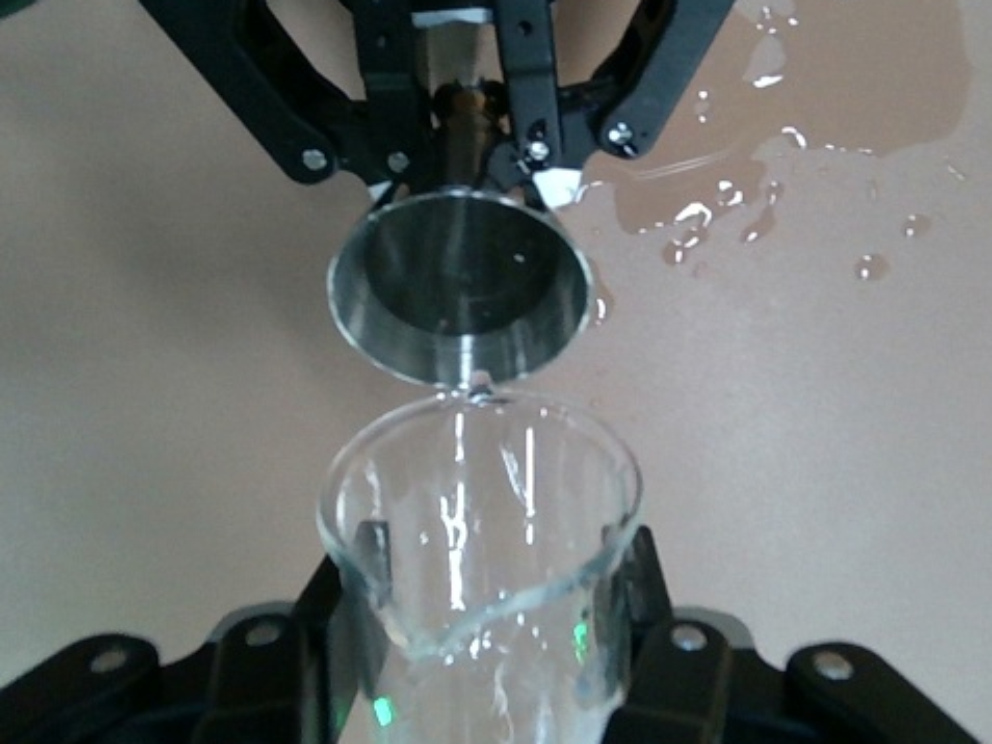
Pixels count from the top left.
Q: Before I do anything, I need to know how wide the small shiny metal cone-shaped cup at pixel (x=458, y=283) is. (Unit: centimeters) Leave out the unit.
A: 4.7
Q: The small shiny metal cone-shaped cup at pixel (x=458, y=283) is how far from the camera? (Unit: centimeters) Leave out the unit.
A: 15.0
